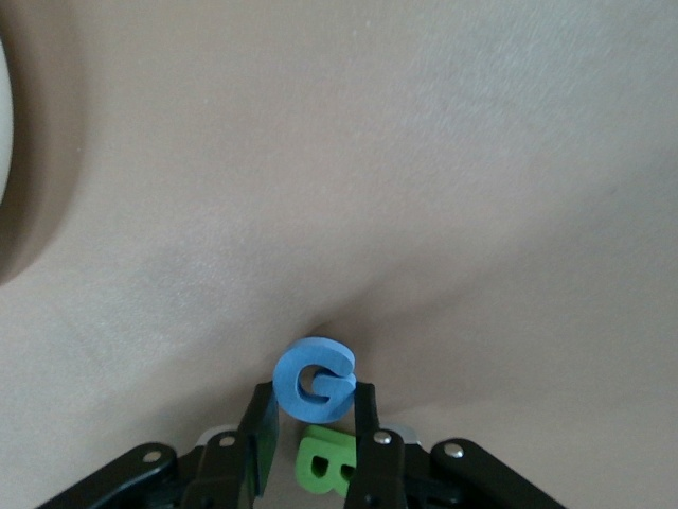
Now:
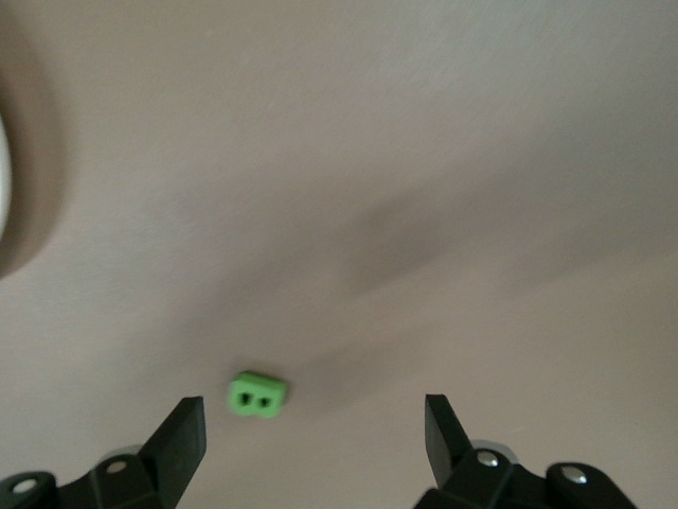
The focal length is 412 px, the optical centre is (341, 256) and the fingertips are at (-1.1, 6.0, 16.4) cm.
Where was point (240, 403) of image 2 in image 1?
[314, 474]
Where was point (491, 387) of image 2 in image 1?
out of view
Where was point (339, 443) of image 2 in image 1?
out of view
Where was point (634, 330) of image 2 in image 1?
out of view
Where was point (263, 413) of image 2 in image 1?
[342, 487]
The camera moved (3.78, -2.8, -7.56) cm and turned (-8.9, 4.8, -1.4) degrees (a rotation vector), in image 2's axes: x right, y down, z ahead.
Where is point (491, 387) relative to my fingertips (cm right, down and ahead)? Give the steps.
Same point in image 1: out of view, so can't triangulate
Depth ≈ 24.7 cm
Right of the camera = (x - centre x) · depth / focal length = (491 - 341) · 24.7 / 412 = 9.0 cm
Down from the camera = (y - centre y) · depth / focal length = (387 - 256) · 24.7 / 412 = 7.9 cm
Offset = (right, down, depth) - fingertips = (9.0, 7.9, 24.7) - (-1.1, 6.0, 16.4) = (10.1, 1.9, 8.3) cm
Between the fingers? no
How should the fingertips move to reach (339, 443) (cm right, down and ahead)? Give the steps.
Same point in image 1: out of view, so can't triangulate
Depth ≈ 26.5 cm
Right of the camera ≈ -0.1 cm
Down from the camera ≈ 12.2 cm
Offset = (right, down, depth) - fingertips = (-0.1, 12.2, 26.5) - (-1.1, 6.0, 16.4) = (1.0, 6.2, 10.1) cm
Between the fingers? no
